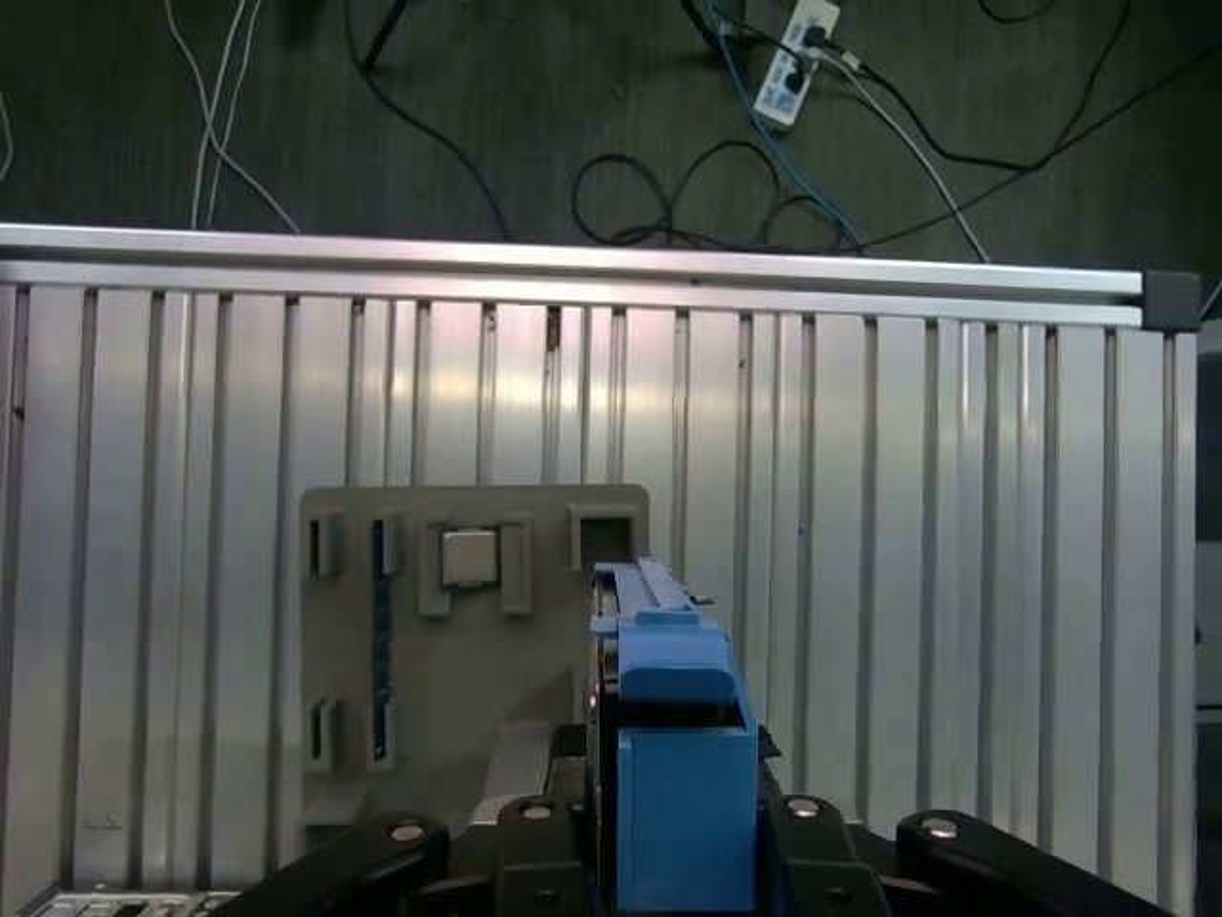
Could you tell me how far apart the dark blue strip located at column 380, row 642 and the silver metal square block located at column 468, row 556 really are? 7.2cm
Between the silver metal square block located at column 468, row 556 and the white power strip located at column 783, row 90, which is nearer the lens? The silver metal square block
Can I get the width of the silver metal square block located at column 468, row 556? 3.2cm
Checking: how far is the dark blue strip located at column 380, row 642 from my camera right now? 44.3cm
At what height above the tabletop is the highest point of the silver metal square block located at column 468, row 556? 2.0cm
